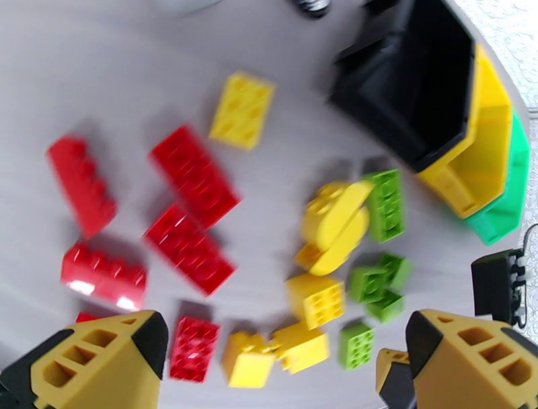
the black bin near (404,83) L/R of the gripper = right
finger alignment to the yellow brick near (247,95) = left 2.3 centimeters, up 6.1 centimeters
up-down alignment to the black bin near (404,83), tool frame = up 7.3 centimeters
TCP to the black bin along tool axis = 24.5 centimeters
